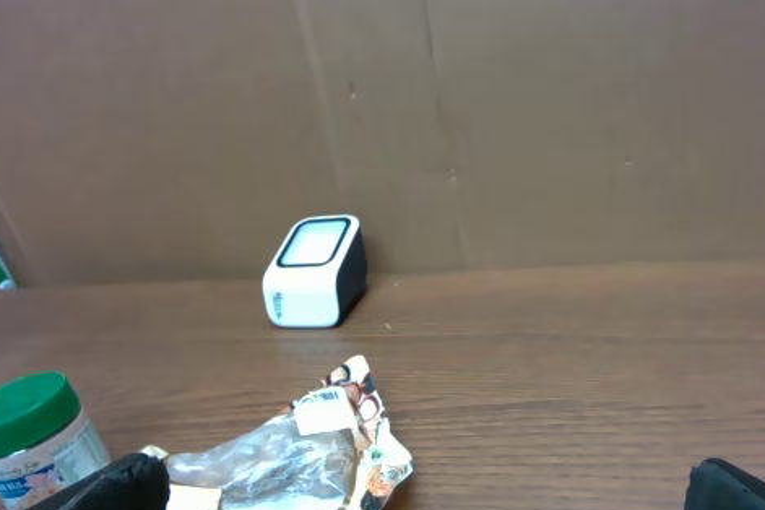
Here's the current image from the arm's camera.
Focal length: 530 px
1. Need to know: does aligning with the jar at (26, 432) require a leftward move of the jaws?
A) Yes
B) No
A)
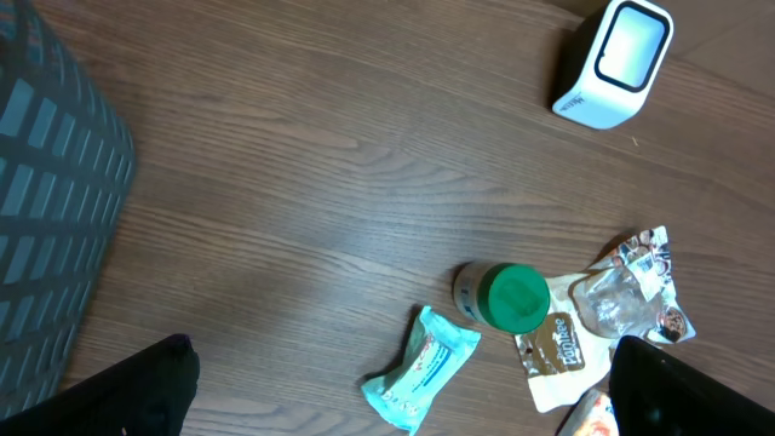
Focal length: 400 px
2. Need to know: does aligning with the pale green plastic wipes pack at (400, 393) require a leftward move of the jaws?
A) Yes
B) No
B)
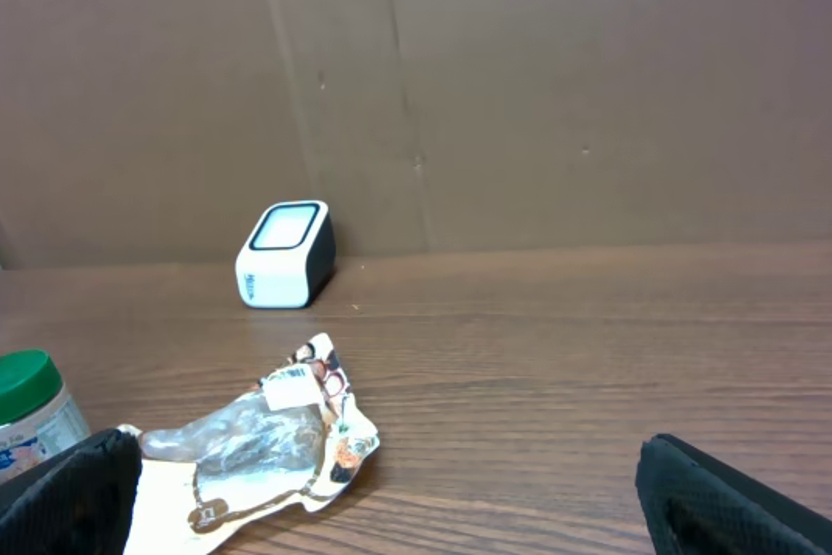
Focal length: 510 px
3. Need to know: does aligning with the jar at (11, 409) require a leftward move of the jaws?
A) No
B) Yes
B)
